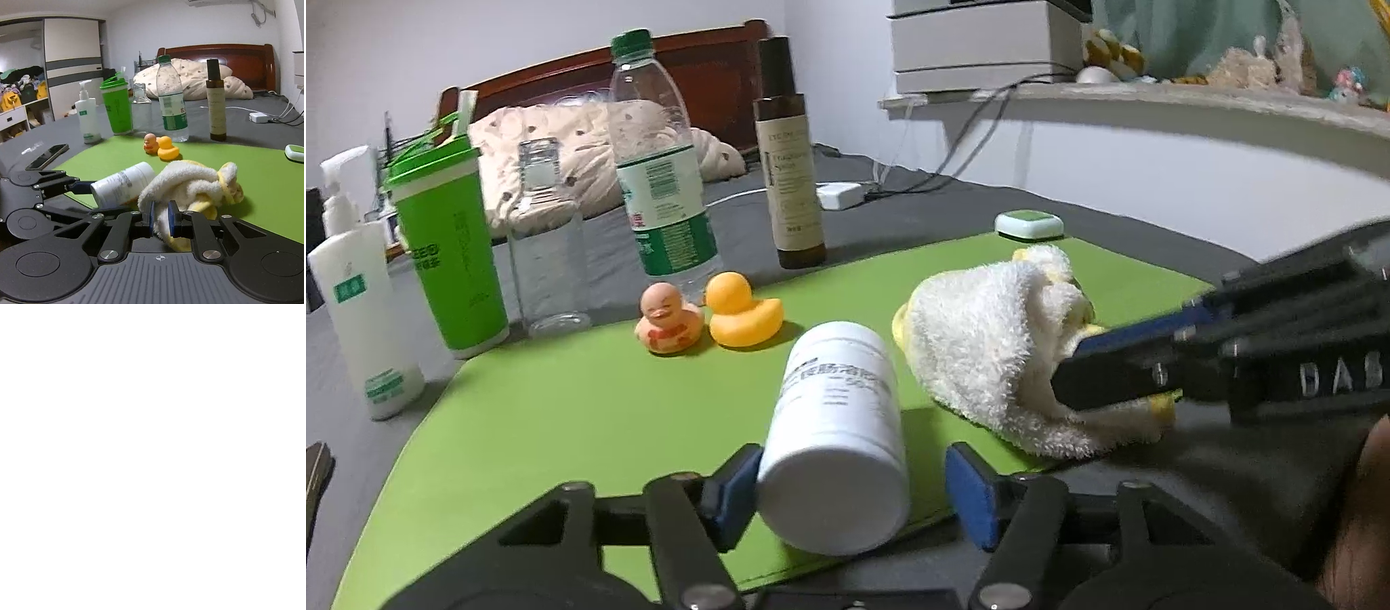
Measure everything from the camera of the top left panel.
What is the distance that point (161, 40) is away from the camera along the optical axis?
6.753 feet

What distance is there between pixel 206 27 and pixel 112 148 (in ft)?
6.909

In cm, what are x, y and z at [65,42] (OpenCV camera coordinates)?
(-126.0, -158.4, 193.5)

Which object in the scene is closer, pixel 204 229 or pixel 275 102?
pixel 204 229

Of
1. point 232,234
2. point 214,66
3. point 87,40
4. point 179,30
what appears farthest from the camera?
point 87,40

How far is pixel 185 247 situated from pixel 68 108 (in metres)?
2.546

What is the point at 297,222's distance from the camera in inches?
5.49

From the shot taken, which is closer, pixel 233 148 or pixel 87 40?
pixel 233 148

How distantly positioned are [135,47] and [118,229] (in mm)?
2777

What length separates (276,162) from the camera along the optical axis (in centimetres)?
26.7

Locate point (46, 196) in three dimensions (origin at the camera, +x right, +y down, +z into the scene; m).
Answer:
(-0.127, 0.050, 0.177)

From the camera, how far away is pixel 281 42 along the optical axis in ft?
3.664

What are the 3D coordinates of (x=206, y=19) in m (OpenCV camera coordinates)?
(0.633, -1.653, 1.627)

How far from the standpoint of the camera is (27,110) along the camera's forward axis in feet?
6.239

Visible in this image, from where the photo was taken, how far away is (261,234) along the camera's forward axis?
6.1 centimetres

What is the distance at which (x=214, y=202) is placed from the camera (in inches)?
6.85

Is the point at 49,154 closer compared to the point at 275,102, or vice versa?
the point at 49,154

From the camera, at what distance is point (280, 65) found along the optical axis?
136.6cm

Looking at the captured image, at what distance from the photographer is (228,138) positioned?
1.349ft

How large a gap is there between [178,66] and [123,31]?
65.35 inches

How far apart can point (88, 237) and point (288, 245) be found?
0.276ft

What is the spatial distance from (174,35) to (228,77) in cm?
129.7

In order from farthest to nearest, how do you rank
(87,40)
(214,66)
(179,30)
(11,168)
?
(87,40)
(179,30)
(11,168)
(214,66)
